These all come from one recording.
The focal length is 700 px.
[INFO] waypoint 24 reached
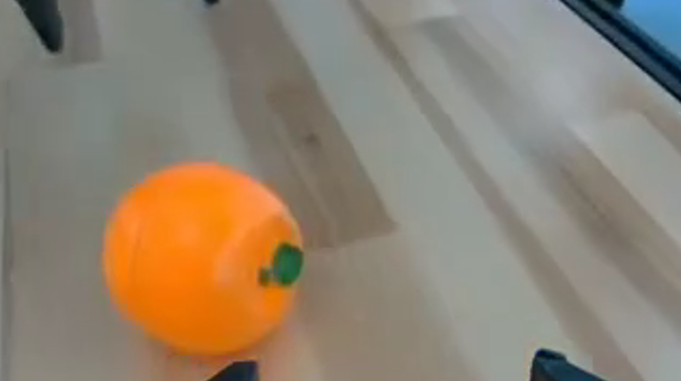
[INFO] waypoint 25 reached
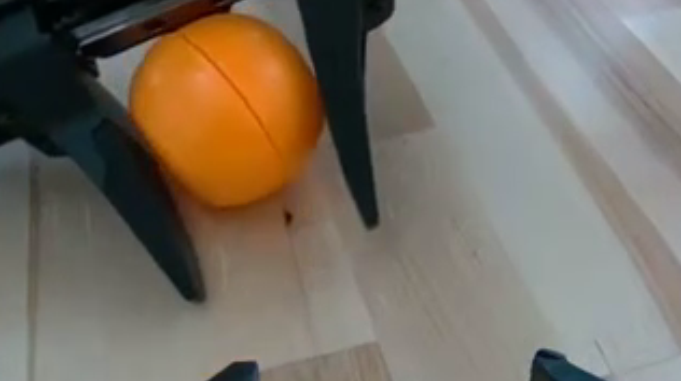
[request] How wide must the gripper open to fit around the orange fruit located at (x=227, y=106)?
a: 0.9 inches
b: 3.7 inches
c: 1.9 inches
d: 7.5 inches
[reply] c: 1.9 inches
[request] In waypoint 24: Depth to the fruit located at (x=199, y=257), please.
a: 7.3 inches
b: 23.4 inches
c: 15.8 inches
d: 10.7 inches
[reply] a: 7.3 inches
